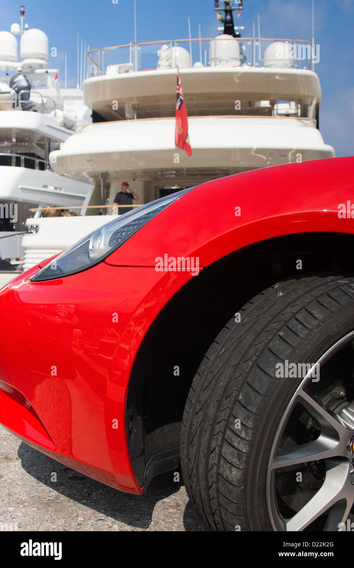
depth of the wheel spoke seen at <307, 452> (feet) = 5.4
depth to the headlight lens (feet) = 5.6
the spot at pixel <158, 339> z distance from camera (feet) = 5.6
3D distance between the headlight lens seen at <103, 241> and the wheel spoke seen at <307, 452> (feet) = 2.5
the spot at pixel <164, 381> distance from the spot at pixel <312, 338> (feet) = 1.3
the spot at pixel <186, 309> camera range (feet) = 5.6
camera depth of the spot at pixel <164, 381> (feet) = 5.6
